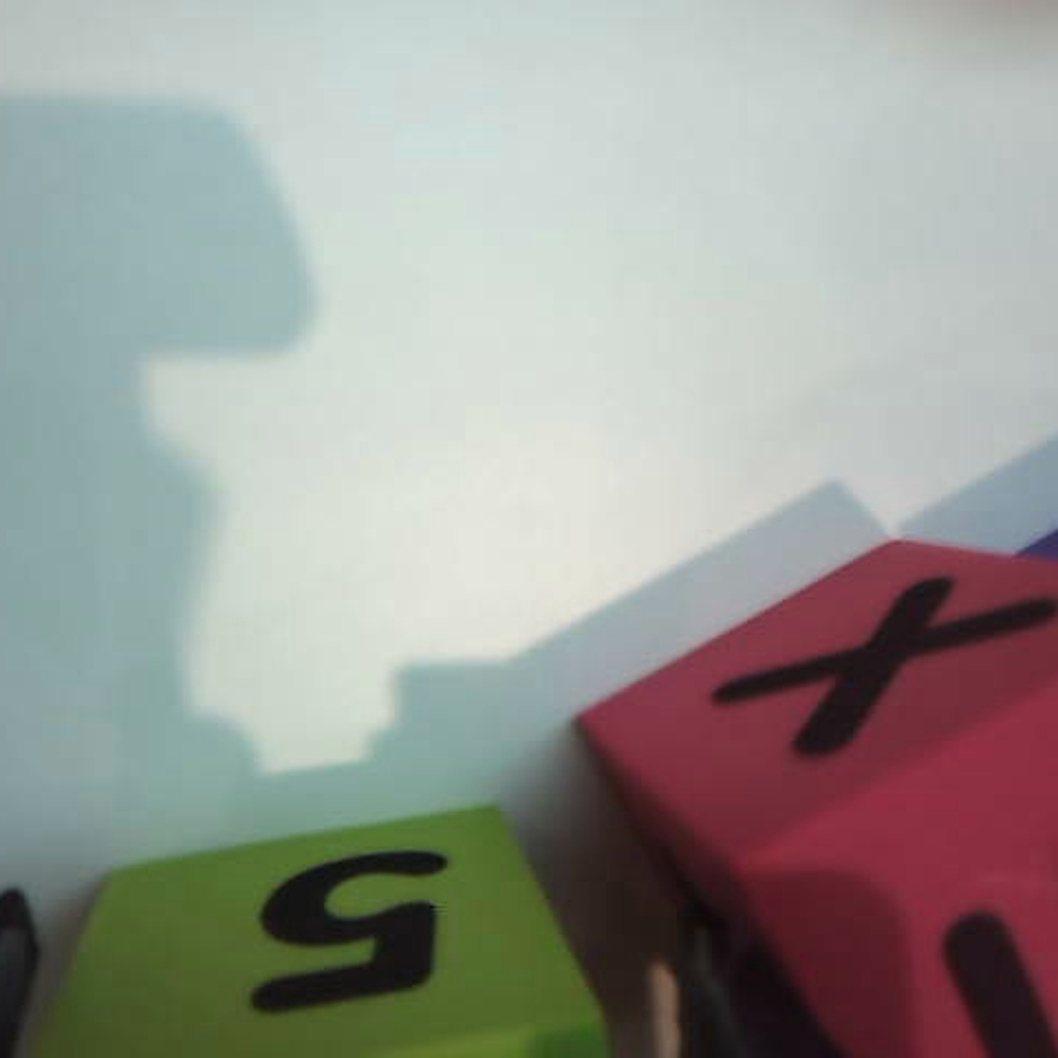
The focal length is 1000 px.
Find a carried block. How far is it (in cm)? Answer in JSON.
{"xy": [389, 937], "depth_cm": 10.1}
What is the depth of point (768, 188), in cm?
13.2
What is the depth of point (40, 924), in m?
0.128
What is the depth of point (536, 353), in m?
0.130
